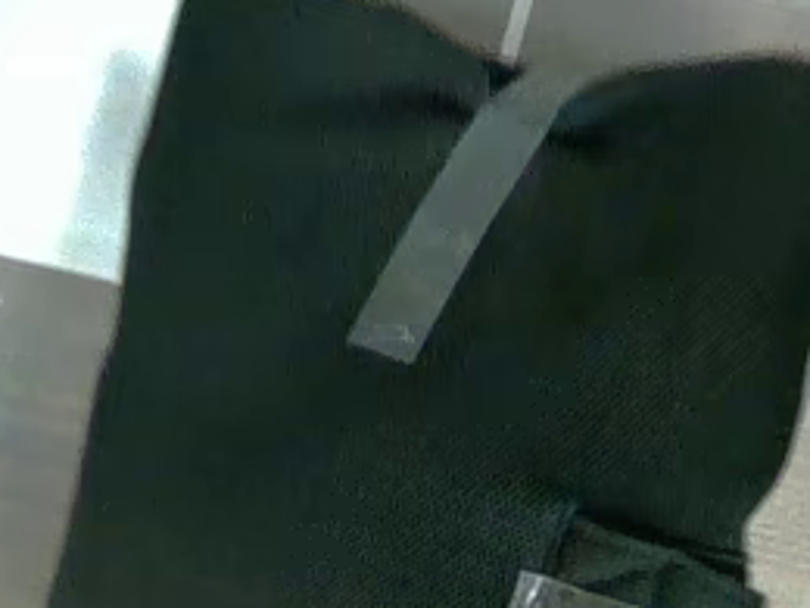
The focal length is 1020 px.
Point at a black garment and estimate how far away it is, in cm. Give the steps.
Pixel: (331, 487)
Edges: (93, 440), (743, 574)
Apparent size = √((743 - 93)² + (574 - 440)²) = 664 px
Actual size ≈ 11.1 cm
Distance = focal length × actual size / apparent size = 1020 × 11.1 / 664 = 17.1 cm
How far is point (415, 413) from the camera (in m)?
0.16
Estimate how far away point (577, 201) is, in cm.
16.2
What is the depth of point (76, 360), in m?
0.23
